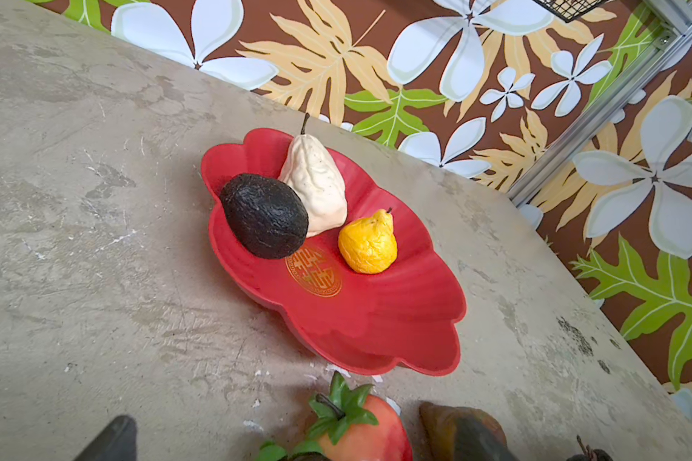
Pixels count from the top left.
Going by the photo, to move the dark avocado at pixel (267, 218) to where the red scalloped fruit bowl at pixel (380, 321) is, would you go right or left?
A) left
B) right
B

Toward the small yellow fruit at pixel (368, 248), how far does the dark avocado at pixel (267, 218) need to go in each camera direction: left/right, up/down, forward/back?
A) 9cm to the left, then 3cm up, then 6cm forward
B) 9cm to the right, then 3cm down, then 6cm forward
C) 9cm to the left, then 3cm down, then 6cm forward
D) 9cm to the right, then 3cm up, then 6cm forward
B

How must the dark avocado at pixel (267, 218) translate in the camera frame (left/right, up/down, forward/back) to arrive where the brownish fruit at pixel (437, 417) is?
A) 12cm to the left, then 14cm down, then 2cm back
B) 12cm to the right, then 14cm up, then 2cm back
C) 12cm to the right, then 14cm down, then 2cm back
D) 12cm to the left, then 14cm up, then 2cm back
C

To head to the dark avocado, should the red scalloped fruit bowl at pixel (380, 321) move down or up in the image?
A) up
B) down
A

